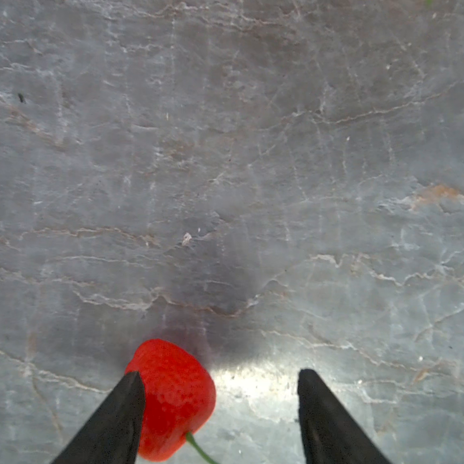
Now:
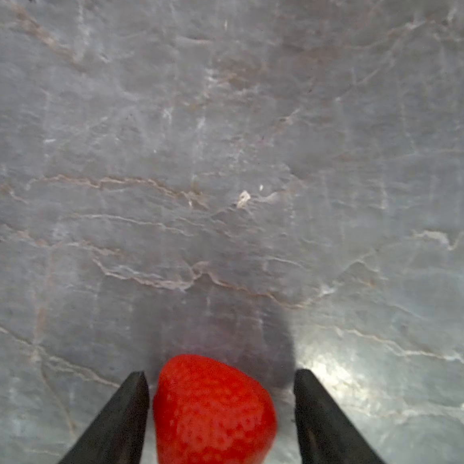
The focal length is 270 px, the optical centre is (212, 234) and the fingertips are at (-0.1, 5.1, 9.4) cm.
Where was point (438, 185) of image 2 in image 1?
[324, 222]
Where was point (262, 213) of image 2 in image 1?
[200, 248]
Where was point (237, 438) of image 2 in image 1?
[187, 402]
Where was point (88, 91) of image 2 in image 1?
[67, 165]
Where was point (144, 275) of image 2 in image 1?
[114, 300]
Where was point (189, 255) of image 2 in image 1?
[148, 283]
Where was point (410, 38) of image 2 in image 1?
[296, 122]
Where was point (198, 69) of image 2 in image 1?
[149, 148]
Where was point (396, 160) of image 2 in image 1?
[293, 206]
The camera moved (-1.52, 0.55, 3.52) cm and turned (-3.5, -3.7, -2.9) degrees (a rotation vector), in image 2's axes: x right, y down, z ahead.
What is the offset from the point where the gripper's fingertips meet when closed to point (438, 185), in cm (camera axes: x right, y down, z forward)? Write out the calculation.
In image 1: (324, 222)
Lens distortion: small
With the camera's turn undone = (324, 222) rotated by (3.5, 3.7, 2.9) degrees = (346, 211)
Disparity in x = 346 - 438 = -92 px
Pixels from centre = 346 - 212 = 134 px
Depth = (focal length * move right - pixels from centre * move ahead) / disparity = (270 * (-1.52) - 134 * 3.52) / (-92) = (-410.4 - 471.68) / (-92) = -882.08 / (-92) = 9.6 cm
Right of the camera = (x - centre x) * depth / focal length = (438 - 212) * 9.6 / 270 = 8.0 cm
Down from the camera = (y - centre y) * depth / focal length = (185 - 234) * 9.6 / 270 = -1.7 cm
From the fingertips = (right, down, depth) - fingertips = (8.0, -1.7, 9.6) - (-0.1, 5.1, 9.4) = (8.1, -6.8, 0.2) cm
Between the fingers? no
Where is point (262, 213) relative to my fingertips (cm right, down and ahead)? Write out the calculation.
In image 1: (200, 248)
Lens distortion: small
With the camera's turn undone = (200, 248) rotated by (3.5, 3.7, 2.9) degrees = (217, 231)
Disparity in x = 217 - 262 = -45 px
Pixels from centre = 217 - 212 = 5 px
Depth = (focal length * move right - pixels from centre * move ahead) / disparity = (270 * (-1.52) - 5 * 3.52) / (-45) = (-410.4 - 17.6) / (-45) = -428 / (-45) = 9.5 cm
Right of the camera = (x - centre x) * depth / focal length = (262 - 212) * 9.5 / 270 = 1.8 cm
Down from the camera = (y - centre y) * depth / focal length = (213 - 234) * 9.5 / 270 = -0.7 cm
From the fingertips = (right, down, depth) - fingertips = (1.8, -0.7, 9.5) - (-0.1, 5.1, 9.4) = (1.9, -5.8, 0.1) cm
Between the fingers? no
